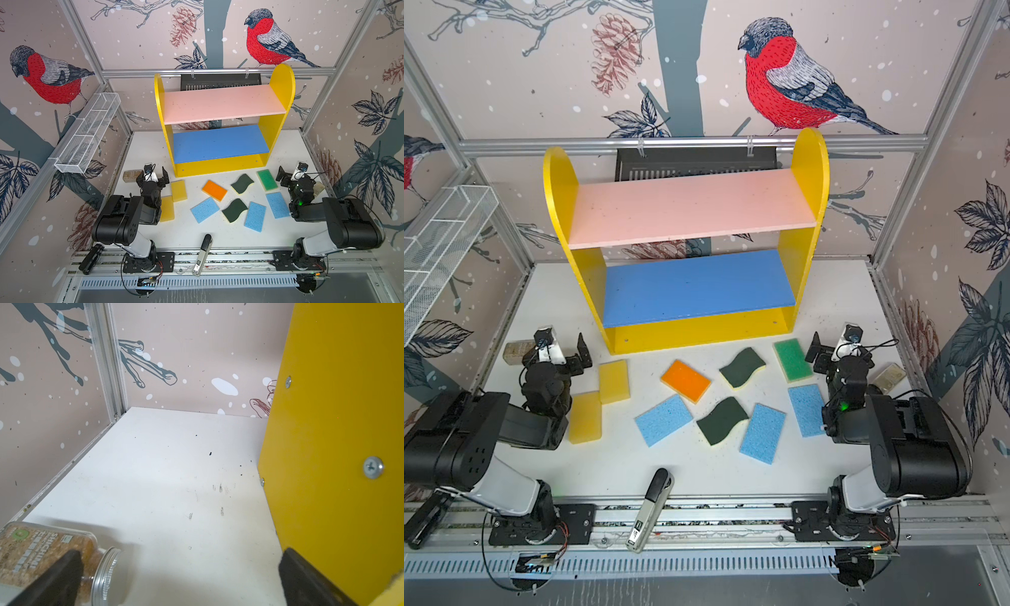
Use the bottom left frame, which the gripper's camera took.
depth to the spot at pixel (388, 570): 10.8 cm
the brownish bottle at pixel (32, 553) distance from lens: 15.3 cm
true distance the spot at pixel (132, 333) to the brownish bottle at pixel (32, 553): 42.8 cm
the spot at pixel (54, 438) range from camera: 34.4 cm
